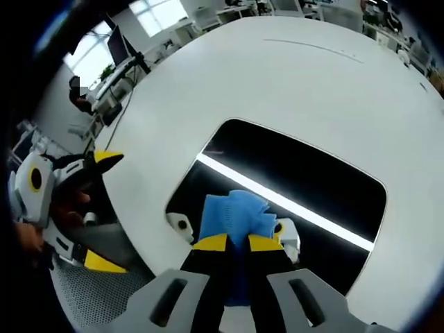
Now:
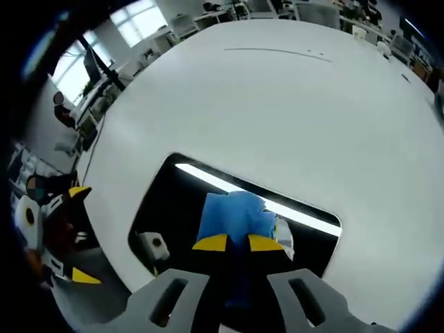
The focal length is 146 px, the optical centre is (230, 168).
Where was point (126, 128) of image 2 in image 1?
[163, 100]
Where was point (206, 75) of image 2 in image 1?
[252, 58]
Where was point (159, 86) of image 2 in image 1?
[199, 65]
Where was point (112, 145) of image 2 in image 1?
[145, 116]
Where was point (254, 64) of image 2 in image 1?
[297, 55]
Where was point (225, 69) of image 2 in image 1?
[270, 55]
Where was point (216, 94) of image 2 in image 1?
[268, 75]
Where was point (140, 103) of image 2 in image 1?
[178, 78]
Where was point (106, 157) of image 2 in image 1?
[136, 128]
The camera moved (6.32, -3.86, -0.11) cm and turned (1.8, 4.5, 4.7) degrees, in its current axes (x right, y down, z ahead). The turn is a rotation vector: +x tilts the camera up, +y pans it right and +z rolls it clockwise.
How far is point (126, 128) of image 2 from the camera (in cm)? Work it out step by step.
Same point in image 1: (163, 100)
Lens distortion: too large to triangulate
Depth ~ 28.7 cm
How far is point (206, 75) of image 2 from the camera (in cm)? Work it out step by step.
Same point in image 1: (252, 58)
Lens distortion: too large to triangulate
Depth ~ 27.9 cm
